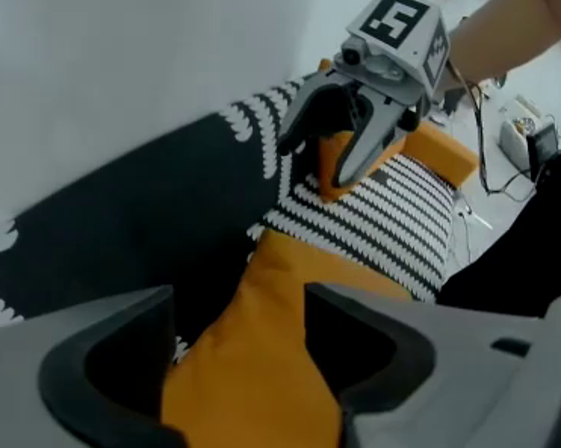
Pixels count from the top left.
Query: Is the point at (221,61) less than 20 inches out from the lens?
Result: yes
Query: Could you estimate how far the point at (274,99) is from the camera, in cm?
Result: 46.3 centimetres
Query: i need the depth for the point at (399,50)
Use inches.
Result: 6.0 inches
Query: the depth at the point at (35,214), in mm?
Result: 193 millimetres
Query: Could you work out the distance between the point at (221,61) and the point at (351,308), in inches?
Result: 16.3 inches
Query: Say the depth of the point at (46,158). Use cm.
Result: 18.3 centimetres
